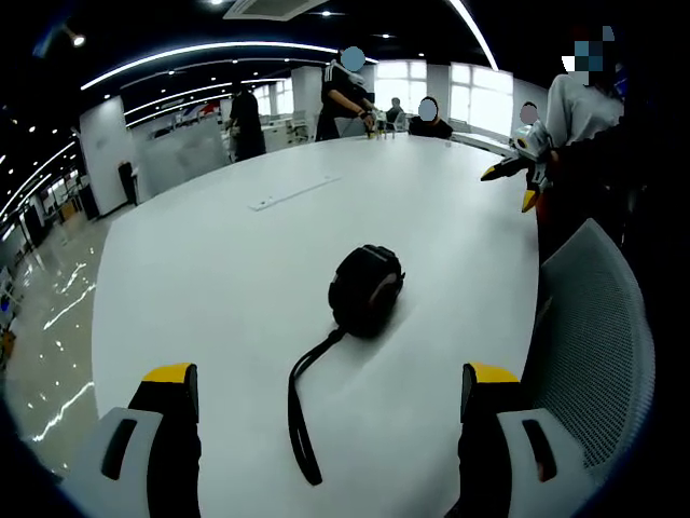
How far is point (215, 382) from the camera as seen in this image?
19.4 centimetres

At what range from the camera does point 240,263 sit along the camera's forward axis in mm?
349

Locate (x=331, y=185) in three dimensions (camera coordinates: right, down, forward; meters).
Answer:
(-0.023, -0.214, 0.610)

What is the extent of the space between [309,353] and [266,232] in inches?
10.67

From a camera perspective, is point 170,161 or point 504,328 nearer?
point 504,328

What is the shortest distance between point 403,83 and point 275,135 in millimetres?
3699

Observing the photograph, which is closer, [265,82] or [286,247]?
[286,247]

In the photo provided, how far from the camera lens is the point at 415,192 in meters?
0.57

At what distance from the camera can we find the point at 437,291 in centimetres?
29.5

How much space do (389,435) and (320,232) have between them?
0.34 meters

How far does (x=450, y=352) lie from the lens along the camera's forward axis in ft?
0.73

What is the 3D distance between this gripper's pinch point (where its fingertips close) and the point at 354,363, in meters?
0.12

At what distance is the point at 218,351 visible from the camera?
0.23m

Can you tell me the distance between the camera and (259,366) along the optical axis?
21.5 centimetres

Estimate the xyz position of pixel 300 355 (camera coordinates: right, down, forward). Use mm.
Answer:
(-42, 100, 228)

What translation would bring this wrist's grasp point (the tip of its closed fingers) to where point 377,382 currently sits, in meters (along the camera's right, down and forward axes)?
(0.034, 0.061, 0.087)

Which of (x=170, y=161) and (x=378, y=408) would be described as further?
(x=170, y=161)

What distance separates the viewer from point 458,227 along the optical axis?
43.3 cm

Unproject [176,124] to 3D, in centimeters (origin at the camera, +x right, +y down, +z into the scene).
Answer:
(-411.1, -346.1, 384.9)

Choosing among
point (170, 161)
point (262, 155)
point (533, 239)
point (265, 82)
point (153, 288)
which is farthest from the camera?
point (265, 82)

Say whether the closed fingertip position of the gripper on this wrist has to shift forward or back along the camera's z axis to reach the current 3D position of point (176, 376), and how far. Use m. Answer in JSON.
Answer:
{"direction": "back", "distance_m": 0.041}

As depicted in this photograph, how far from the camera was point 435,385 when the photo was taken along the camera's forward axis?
194 millimetres

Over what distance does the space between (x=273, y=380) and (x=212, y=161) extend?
1.07m

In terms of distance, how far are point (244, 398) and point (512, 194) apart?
3.083ft

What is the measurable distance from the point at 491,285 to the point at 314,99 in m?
6.01

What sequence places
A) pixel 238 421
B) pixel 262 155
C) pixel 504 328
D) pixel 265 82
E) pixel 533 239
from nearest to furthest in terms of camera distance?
pixel 238 421
pixel 504 328
pixel 533 239
pixel 262 155
pixel 265 82

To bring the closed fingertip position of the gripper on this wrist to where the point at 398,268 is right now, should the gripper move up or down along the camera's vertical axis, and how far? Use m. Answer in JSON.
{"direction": "up", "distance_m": 0.052}
